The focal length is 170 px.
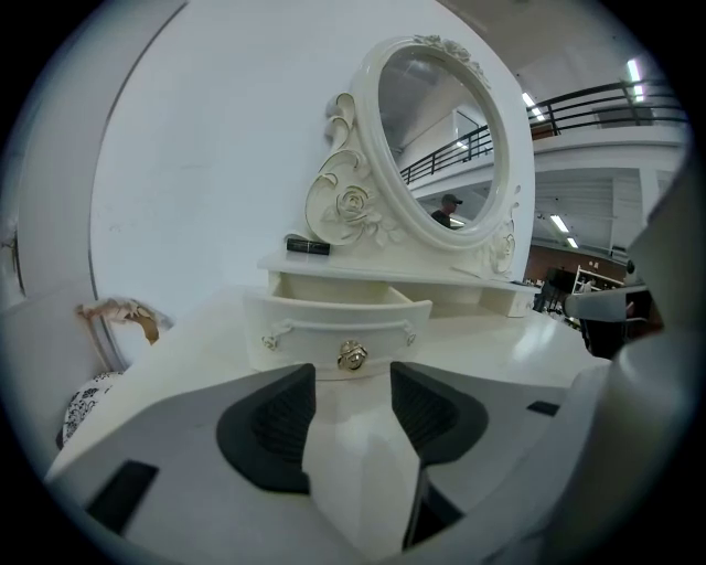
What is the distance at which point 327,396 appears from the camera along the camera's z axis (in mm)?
123

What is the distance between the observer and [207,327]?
167 mm

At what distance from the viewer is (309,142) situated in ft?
0.871

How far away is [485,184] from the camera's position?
8.683 ft

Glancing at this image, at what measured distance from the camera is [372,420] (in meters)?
0.105

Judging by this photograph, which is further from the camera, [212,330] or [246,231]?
[246,231]

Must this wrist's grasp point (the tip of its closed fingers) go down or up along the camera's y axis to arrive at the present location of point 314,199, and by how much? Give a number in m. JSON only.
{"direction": "up", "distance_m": 0.187}

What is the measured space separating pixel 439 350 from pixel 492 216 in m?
0.428

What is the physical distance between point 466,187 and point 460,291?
159.55 inches

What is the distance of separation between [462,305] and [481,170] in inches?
152.45

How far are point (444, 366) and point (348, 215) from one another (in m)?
0.266

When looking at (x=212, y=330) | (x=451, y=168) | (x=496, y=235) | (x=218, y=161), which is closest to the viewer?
(x=212, y=330)

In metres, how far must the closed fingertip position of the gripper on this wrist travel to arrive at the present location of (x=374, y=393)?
0.061

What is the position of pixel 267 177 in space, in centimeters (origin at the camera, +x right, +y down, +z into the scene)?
(-15.8, -19.0, 26.6)

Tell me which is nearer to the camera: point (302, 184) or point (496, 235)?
point (302, 184)

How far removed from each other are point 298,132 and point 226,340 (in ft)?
1.214

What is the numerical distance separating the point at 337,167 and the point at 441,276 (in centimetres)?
25.3

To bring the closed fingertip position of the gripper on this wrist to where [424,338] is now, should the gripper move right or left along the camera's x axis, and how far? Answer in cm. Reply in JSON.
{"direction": "right", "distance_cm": 9.9}

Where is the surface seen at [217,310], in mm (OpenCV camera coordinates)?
(-199, 49, 206)

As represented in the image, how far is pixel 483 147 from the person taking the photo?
246.8cm

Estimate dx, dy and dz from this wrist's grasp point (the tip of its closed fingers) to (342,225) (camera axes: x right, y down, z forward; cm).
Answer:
(-2.3, -14.6, 17.7)

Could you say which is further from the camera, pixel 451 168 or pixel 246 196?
pixel 451 168

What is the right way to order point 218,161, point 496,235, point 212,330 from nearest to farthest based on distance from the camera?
point 212,330, point 218,161, point 496,235

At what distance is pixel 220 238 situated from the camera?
0.272 metres

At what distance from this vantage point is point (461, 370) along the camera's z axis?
162 millimetres

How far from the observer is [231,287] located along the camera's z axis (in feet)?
0.937

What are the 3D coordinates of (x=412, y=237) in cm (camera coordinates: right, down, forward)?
(12.8, -8.4, 33.2)
